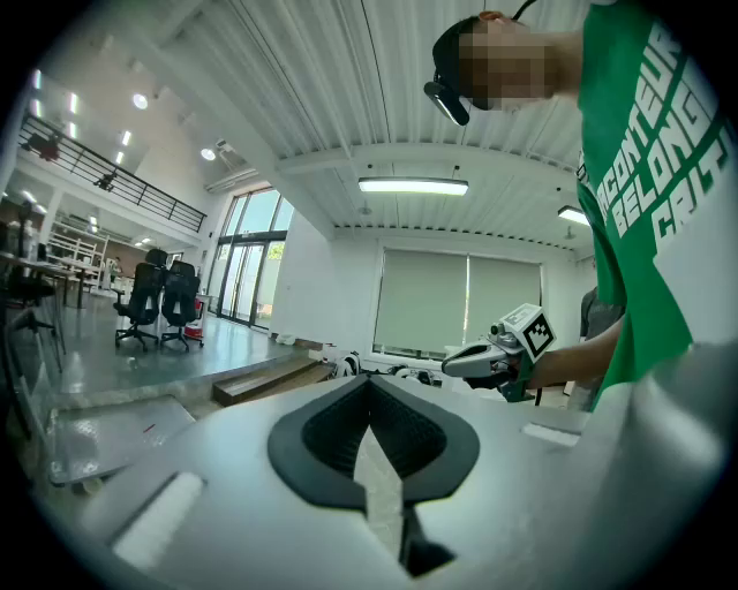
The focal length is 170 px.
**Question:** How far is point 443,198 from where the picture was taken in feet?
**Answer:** 7.4 feet

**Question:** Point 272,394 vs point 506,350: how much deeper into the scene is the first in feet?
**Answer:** 4.6 feet

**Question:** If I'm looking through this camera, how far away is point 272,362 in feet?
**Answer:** 7.5 feet

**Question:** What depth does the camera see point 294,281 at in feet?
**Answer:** 12.5 feet

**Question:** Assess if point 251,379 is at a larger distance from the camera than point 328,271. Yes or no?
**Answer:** no

